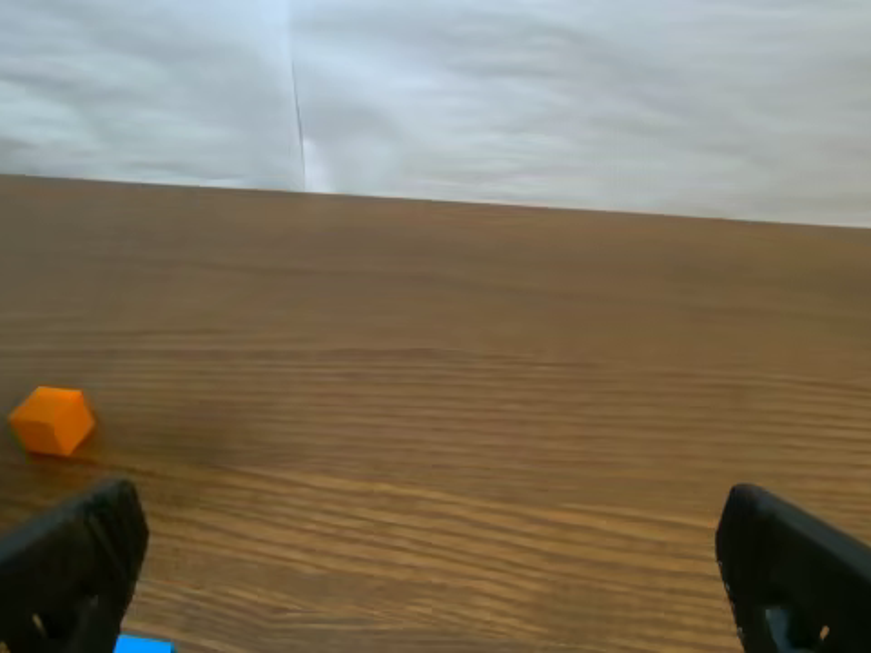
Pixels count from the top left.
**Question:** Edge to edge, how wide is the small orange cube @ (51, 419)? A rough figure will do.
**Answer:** 4cm

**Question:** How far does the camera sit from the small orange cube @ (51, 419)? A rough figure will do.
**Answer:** 32cm

